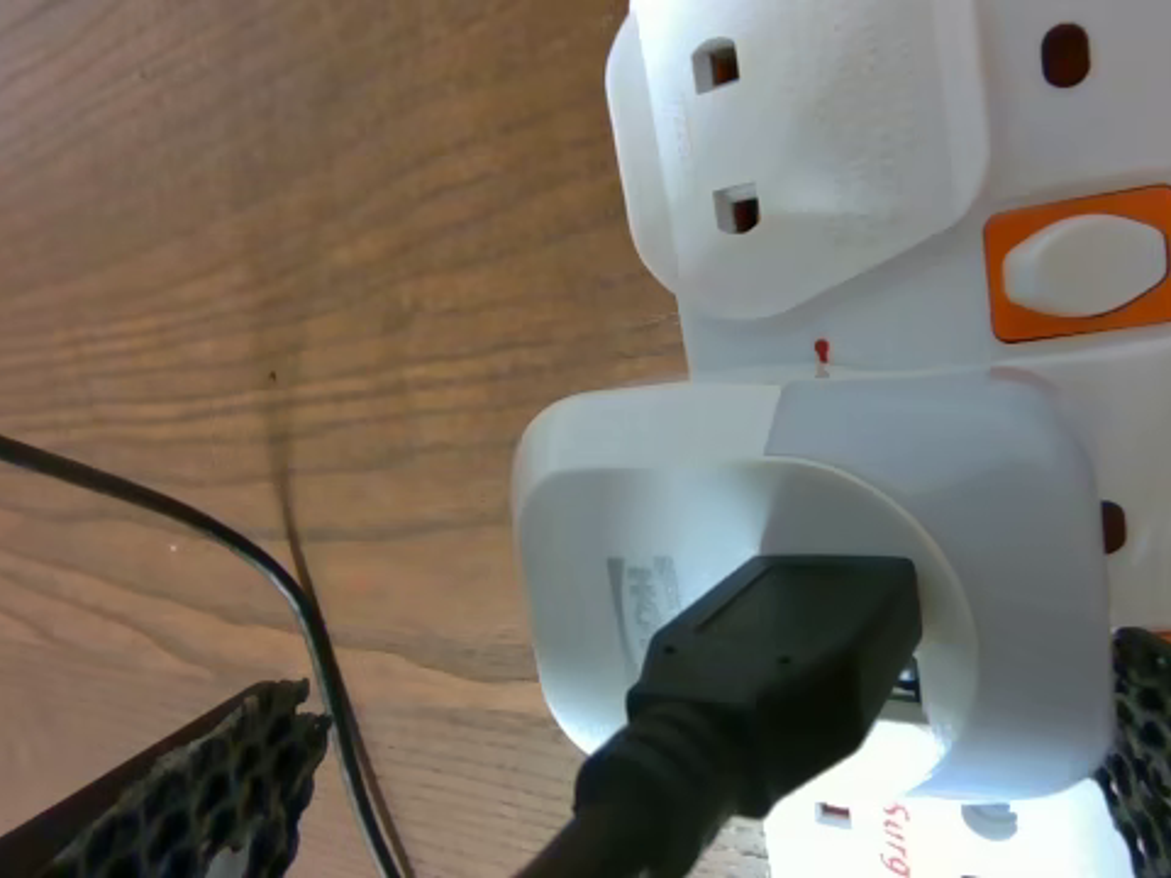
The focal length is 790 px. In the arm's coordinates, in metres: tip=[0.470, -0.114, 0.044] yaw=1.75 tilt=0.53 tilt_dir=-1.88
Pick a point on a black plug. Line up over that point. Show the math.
Black plug: at (779, 659)
Going straight down, the gripper lands at: (816, 573)
Offset right in the image ≈ 0.023 m (measured parallel to the ground, though from here the point appears left of the landing spot)
Offset up in the image ≈ 0.026 m (measured parallel to the ground, though from here the point appears below the landing spot)
Image right, in the arm's axes = (cos(yaw), sin(yaw)) = (cos(1.75), sin(1.75)) = (-0.178, 0.984)
Image up, in the arm's axes = (-sin(yaw), cos(yaw)) = (-0.984, -0.178)
Move = offset right × image right + offset up × image up = 0.023 × (-0.178, 0.984) + 0.026 × (-0.984, -0.178) = (-0.030, 0.018) m
Goal = tip + move = (0.470, -0.114) + (-0.030, 0.018) = (0.440, -0.096) m
Distance to move = √((-0.030)² + 0.018²) = 0.035 m
Lined up already (within 0.02 m)? 0.035 ≥ 0.02, so no
